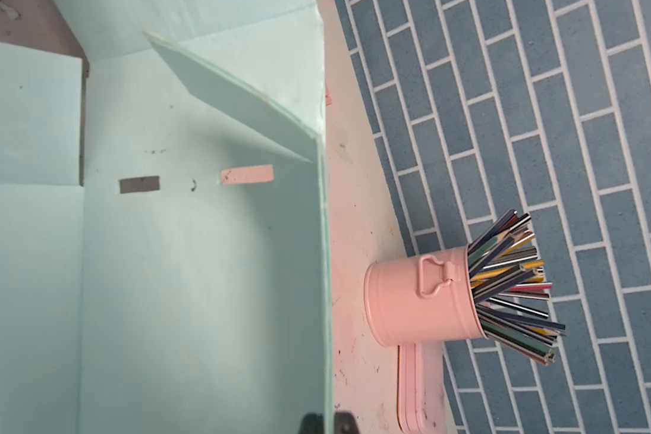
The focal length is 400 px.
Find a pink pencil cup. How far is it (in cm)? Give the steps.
Location: (418, 290)
Opposite edges: (366, 312), (471, 292)
Size in pixels = √((471 - 366)² + (312 - 292)²) = 107 px
True size ≈ 11.2 cm
Distance from the camera = focal length × true size / size in pixels = 400 × 11.2 / 107 = 41.9 cm
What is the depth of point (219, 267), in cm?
12.7
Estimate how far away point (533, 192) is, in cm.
55.0
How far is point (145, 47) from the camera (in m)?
0.144
